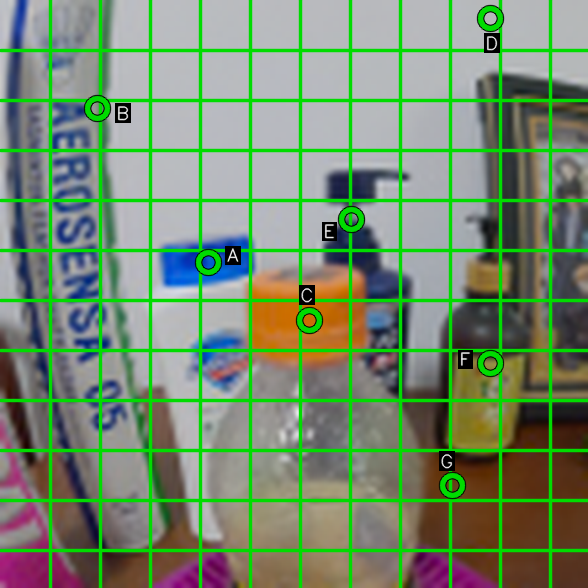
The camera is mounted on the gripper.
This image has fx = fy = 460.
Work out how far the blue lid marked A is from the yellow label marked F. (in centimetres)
about 22.6 cm
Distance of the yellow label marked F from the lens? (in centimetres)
about 33.6 cm
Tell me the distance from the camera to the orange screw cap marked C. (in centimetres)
about 9.5 cm
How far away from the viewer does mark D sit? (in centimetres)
about 41.5 cm
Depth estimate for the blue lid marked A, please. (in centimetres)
about 25.3 cm
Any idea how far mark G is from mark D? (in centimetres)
about 48.8 cm
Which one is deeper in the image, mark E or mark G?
mark G
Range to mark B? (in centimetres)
about 23.5 cm
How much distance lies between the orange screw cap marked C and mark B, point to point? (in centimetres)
about 21.5 cm
